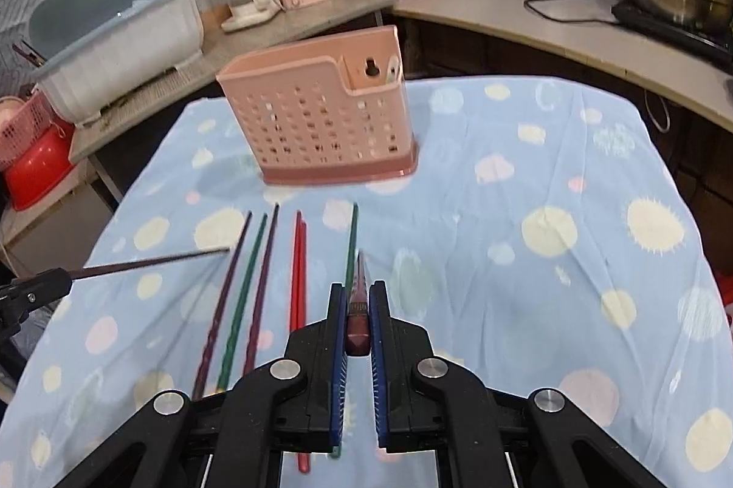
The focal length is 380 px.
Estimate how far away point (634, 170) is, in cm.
31.3
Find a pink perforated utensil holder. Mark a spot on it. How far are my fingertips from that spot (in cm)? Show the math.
Where the fingertips would meet: pixel (362, 307), depth ≈ 12.9 cm
Pink perforated utensil holder: pixel (314, 111), depth ≈ 36.1 cm
Forward = object depth − fingertip depth = 36.1 − 12.9 = 23.2 cm
Right of the fingertips ≈ -4.5 cm
Down from the fingertips ≈ -12.6 cm
Straight-line distance = √(forward² + right² + down²) = √(23.2² + (-4.5)² + (-12.6)²) = 26.8 cm
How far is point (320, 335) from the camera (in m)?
0.09
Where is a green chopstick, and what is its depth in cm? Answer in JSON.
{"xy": [247, 281], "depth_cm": 34.1}
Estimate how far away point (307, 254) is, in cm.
34.8
